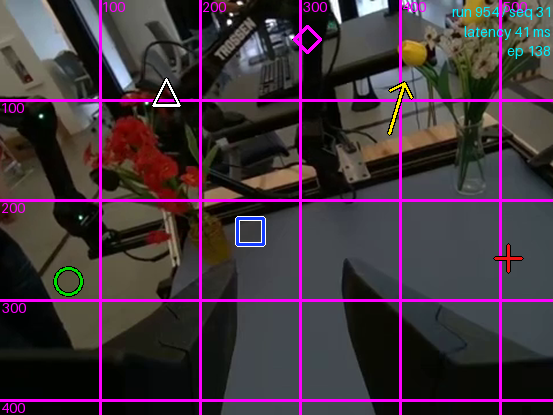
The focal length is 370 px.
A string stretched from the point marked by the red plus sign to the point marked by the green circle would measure 2.651 m.
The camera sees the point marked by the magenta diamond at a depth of 0.666 m.
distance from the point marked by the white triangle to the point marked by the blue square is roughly 0.339 m
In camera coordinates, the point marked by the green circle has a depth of 2.490 m.
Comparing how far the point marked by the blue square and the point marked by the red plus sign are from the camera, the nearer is the point marked by the red plus sign.
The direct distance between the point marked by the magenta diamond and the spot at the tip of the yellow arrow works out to 2.955 m.
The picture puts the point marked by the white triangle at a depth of 0.720 m.
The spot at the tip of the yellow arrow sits 3.310 m from the camera.
